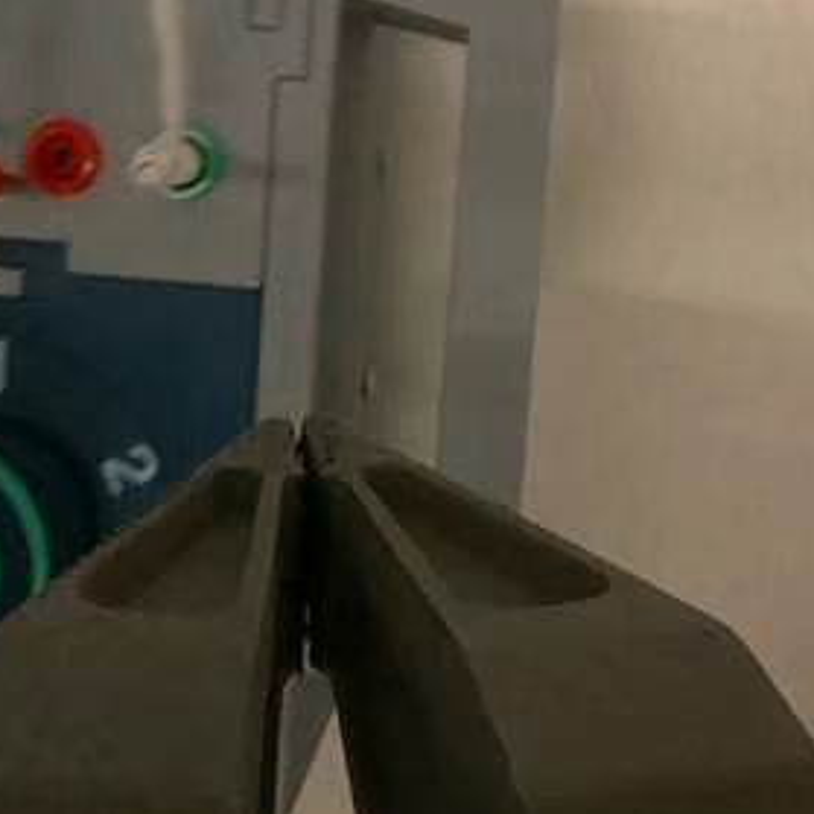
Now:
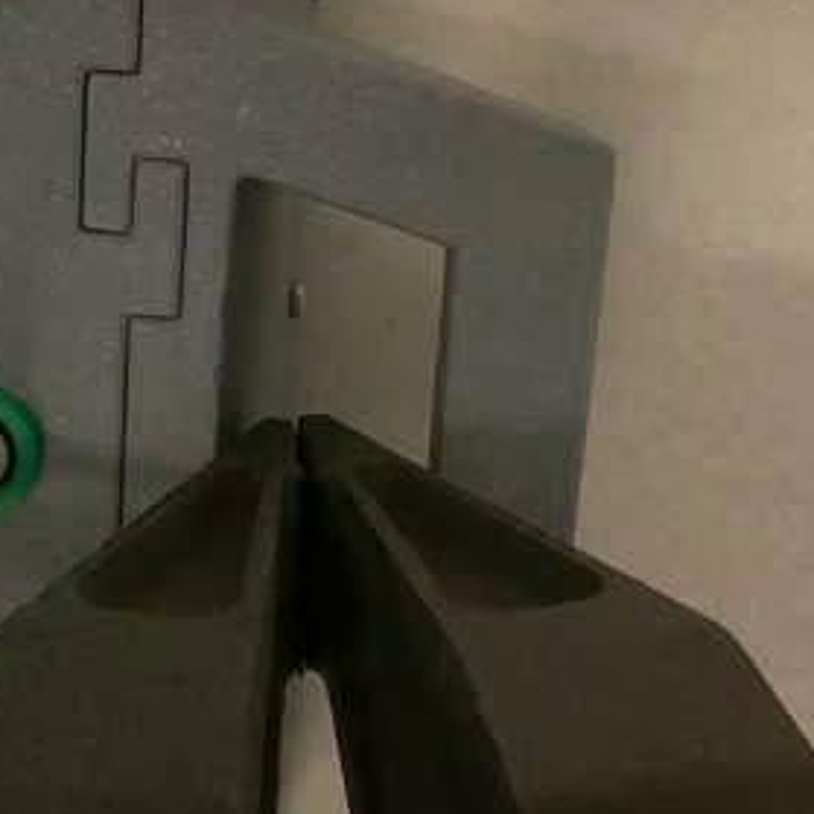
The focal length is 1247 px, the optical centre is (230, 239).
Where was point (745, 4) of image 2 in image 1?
out of view
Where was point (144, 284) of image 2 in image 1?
[287, 58]
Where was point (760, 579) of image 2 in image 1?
[731, 386]
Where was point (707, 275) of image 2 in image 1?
[681, 155]
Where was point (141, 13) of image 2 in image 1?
out of view
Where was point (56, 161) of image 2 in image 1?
out of view
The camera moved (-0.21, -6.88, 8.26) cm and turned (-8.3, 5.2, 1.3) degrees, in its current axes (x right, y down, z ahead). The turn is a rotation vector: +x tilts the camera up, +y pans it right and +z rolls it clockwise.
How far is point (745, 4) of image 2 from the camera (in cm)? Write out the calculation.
In image 1: out of view, so can't triangulate
Depth by eye ~ 19.5 cm
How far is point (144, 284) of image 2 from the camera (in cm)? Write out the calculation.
In image 1: (287, 58)
Lens distortion: small
With the camera's turn undone = (287, 58) rotated by (8.3, -5.2, -1.3) degrees = (167, -132)
Shift in y = -132 - 284 = -416 px
Pixels from centre = -132 - 239 = -371 px
Depth = (focal length * move down - pixels from centre * move ahead) / shift = (1247 * (-6.88) - (-371) * 8.26) / (-416) = (-8579.36 - (-3064.46)) / (-416) = -5514.9 / (-416) = 13.3 cm
